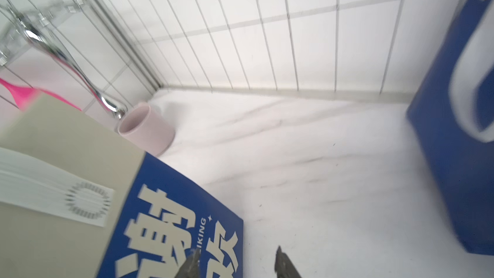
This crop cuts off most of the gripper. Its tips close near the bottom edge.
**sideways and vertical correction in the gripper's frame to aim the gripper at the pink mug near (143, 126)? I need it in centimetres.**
It's 20.3 centimetres to the left and 5.3 centimetres down in the gripper's frame.

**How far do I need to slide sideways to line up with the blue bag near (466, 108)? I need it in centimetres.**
Around 20.3 centimetres to the right.

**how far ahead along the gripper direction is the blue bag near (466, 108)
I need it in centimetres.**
Approximately 11.1 centimetres.

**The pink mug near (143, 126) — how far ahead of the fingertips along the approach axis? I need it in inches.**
13.2 inches or so.

